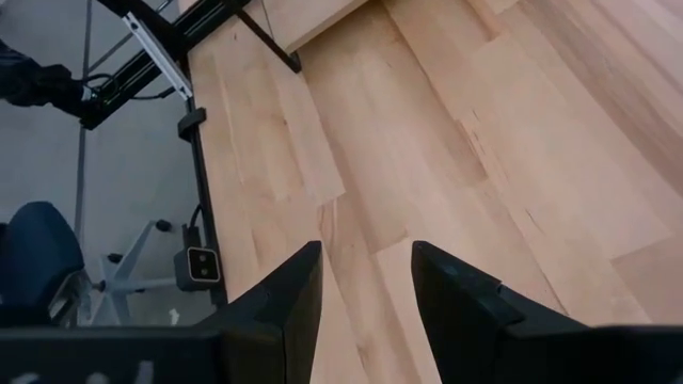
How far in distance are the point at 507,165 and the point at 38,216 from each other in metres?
1.653

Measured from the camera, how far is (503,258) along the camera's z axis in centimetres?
30.7

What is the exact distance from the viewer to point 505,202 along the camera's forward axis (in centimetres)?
32.0

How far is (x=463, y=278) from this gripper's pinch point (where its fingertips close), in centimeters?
3.6

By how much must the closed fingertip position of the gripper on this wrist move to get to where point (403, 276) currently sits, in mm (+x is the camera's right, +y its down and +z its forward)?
(54, 62, 233)

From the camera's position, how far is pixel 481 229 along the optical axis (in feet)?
1.057

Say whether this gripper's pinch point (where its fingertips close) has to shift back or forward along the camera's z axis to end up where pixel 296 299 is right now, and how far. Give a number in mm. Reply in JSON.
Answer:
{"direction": "back", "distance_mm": 41}

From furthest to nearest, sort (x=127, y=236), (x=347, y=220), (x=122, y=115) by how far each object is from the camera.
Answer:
(x=122, y=115) → (x=127, y=236) → (x=347, y=220)

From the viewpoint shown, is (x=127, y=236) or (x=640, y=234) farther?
(x=127, y=236)

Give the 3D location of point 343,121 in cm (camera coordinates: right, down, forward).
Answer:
(0.6, -9.2, 43.1)

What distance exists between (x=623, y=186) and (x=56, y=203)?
3.039m

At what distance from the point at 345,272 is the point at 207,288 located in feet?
0.598

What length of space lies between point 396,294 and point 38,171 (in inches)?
130.55

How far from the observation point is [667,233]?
261mm

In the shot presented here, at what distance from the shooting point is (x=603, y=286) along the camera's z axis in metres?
0.270

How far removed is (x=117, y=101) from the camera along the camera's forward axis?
2.269 ft

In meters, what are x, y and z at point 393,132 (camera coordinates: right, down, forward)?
(0.062, -0.071, 0.394)

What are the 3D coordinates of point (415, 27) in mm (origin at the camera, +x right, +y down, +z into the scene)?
(94, -205, 421)

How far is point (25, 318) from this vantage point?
119.8cm

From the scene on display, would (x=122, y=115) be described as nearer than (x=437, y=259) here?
No

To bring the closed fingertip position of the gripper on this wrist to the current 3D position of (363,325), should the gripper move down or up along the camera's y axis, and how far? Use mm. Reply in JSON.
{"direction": "down", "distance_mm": 113}

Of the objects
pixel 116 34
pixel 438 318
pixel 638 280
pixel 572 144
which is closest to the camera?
pixel 438 318

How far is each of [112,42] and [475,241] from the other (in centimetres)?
327.4

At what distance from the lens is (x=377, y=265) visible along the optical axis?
0.358m

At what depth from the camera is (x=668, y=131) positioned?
10.97 inches

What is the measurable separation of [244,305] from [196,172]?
0.508 meters

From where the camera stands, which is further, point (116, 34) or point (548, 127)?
point (116, 34)
